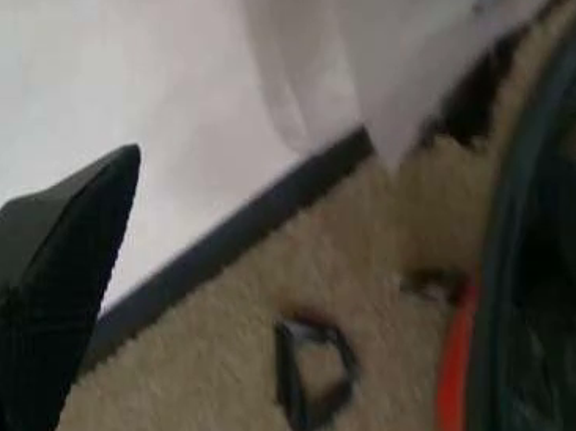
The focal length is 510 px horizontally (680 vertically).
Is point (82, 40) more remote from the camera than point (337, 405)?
no

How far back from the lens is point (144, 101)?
8.5 inches

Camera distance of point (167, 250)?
13.0 inches

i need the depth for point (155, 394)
15.6 inches

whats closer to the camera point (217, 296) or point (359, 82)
point (359, 82)

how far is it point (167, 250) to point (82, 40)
6.6 inches

